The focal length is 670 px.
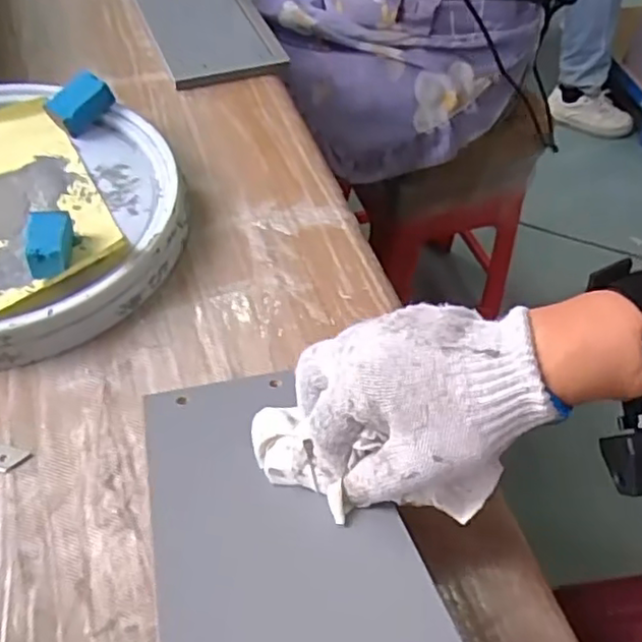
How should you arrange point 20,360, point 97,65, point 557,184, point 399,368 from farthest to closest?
point 557,184
point 97,65
point 20,360
point 399,368

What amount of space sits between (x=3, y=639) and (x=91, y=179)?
36.7 cm

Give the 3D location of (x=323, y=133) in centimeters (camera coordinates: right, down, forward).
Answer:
(0.3, -24.1, 86.3)

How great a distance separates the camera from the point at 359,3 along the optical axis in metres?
0.920

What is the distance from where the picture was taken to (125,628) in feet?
1.249

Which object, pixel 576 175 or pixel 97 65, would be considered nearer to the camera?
pixel 97 65

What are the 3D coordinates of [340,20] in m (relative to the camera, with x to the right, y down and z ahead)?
(0.027, -0.408, 0.911)

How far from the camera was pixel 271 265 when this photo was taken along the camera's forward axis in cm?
55.6

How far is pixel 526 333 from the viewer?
312 mm

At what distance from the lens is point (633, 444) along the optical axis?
30.7 centimetres

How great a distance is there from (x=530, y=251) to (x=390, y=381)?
1.640 metres

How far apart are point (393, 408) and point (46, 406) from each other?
271 mm

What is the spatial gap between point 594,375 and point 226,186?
0.407m

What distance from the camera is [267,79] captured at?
73.0 cm

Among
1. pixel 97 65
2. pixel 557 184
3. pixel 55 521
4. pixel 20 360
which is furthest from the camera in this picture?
pixel 557 184

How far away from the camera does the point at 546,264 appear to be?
6.074 ft

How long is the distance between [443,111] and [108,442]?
0.656 m

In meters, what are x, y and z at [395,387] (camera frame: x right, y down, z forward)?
(0.035, 0.031, 0.313)

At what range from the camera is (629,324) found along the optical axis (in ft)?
0.967

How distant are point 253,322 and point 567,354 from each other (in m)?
0.278

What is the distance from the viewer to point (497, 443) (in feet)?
1.002

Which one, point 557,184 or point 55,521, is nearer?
point 55,521

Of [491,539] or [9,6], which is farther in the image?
[9,6]
